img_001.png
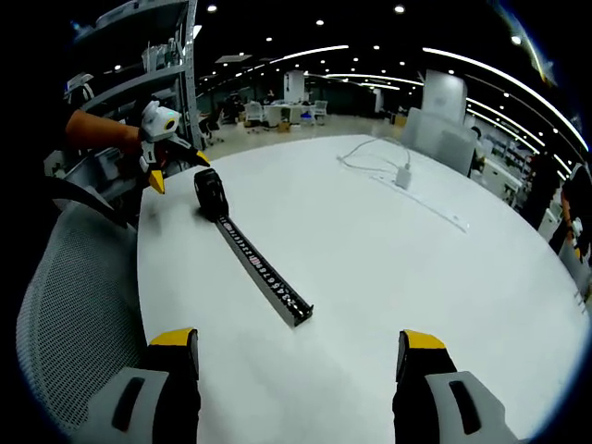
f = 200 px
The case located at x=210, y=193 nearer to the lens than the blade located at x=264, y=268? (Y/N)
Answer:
N
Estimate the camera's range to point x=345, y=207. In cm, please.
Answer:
33.8
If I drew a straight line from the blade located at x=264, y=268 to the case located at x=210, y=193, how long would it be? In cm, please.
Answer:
18.3
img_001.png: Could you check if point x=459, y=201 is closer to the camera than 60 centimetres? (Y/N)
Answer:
Y
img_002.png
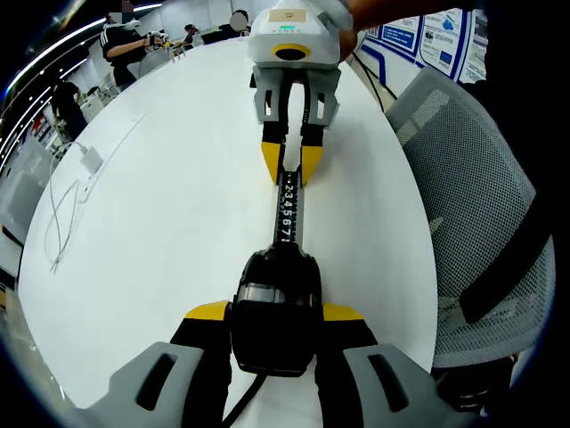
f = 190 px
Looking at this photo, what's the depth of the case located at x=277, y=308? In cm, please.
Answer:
7.5
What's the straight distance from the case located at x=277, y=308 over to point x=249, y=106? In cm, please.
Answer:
34.2
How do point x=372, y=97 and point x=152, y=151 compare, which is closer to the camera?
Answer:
point x=152, y=151
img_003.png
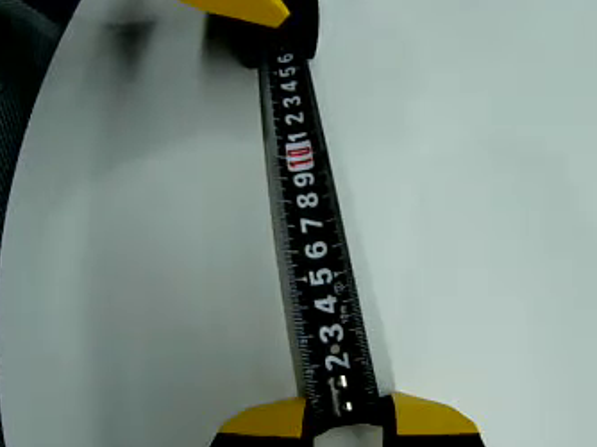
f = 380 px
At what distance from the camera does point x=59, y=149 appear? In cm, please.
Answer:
18.1
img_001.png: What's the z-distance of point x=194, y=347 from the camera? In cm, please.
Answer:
8.8
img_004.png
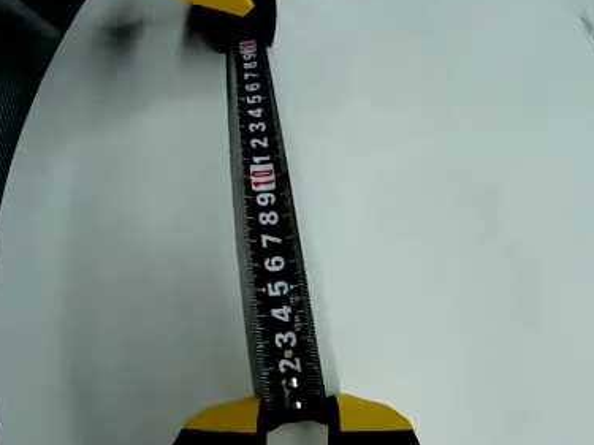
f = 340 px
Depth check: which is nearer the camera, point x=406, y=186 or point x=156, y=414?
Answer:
point x=156, y=414
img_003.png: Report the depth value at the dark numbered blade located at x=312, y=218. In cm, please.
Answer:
12.4
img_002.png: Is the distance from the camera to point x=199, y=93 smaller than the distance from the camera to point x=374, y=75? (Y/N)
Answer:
Y
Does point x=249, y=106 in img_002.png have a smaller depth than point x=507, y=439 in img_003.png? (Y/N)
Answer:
N
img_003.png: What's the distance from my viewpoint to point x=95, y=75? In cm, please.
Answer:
19.7
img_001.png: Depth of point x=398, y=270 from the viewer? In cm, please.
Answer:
23.4
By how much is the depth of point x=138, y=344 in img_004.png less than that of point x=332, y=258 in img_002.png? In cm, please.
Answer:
4.5
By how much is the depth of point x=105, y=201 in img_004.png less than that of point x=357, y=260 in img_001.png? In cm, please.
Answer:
9.9
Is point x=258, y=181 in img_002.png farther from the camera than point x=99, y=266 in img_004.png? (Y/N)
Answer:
Y
